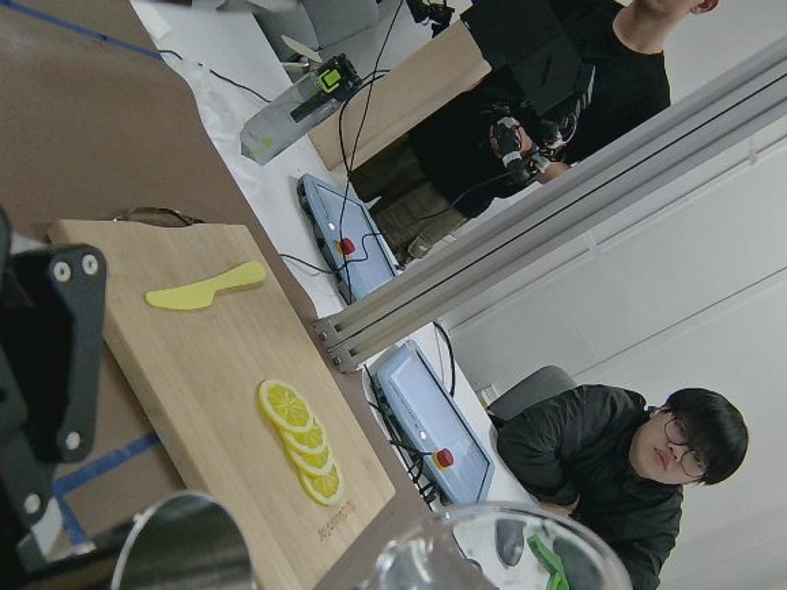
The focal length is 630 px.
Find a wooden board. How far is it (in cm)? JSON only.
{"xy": [195, 367], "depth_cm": 49.7}
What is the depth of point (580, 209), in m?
0.626
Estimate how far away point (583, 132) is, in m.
1.634
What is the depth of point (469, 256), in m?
0.659
